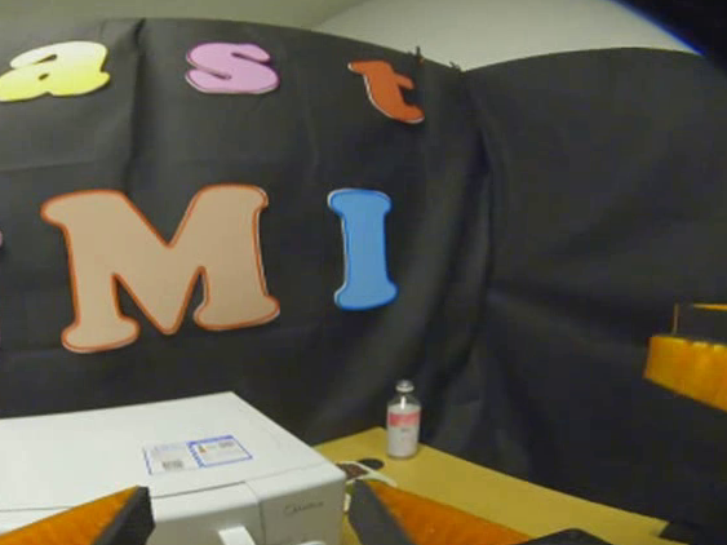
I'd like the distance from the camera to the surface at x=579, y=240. 90.6 cm or so.
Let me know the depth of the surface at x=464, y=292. Its depth is about 89.9 cm.
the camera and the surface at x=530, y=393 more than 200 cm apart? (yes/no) No.
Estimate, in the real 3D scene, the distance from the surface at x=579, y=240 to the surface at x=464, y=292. Estimated: 34.2 cm.
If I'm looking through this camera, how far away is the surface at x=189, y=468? Approximately 26.5 cm.
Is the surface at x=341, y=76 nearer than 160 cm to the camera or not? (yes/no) Yes.
